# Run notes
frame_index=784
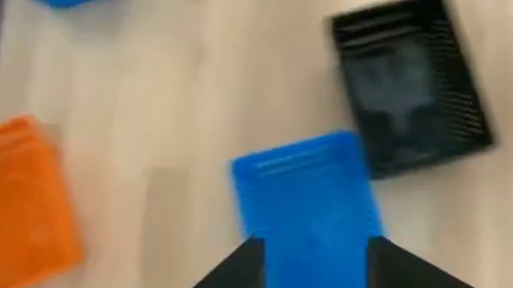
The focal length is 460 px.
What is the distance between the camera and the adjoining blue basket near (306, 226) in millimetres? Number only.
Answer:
449
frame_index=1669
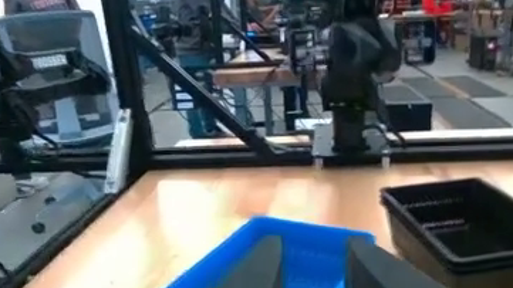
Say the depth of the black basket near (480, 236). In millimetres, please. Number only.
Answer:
465
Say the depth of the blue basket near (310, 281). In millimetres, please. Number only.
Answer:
409
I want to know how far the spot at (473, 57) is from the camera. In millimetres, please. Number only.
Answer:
5071
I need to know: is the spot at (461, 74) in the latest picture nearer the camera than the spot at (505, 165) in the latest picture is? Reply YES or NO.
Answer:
NO
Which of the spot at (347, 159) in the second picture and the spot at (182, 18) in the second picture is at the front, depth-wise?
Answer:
spot at (347, 159) in the second picture
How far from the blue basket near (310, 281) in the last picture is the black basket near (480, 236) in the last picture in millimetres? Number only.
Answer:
195
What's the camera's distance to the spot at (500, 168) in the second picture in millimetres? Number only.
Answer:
682
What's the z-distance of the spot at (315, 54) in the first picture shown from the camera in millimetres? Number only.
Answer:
493
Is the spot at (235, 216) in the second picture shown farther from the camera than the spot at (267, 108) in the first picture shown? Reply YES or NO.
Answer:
YES
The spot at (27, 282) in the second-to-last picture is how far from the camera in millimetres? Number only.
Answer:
428
